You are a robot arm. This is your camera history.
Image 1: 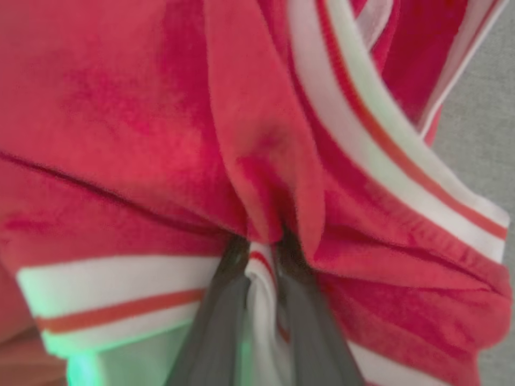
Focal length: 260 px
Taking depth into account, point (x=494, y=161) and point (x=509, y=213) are 0.018 metres apart.
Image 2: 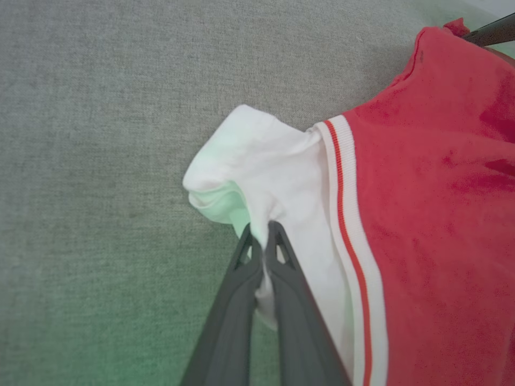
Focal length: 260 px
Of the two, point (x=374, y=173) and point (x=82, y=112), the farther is point (x=374, y=173).
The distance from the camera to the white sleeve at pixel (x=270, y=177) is 0.123 metres.
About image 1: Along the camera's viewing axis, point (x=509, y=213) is 0.083 metres out.
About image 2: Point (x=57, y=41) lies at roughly 0.127 metres from the camera.
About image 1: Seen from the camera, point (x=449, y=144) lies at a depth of 0.087 metres.
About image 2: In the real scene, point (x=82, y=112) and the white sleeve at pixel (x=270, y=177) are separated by 0.089 metres, point to point.
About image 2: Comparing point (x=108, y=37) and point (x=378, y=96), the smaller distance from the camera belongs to point (x=108, y=37).
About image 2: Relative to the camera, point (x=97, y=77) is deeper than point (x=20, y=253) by 0.025 metres.
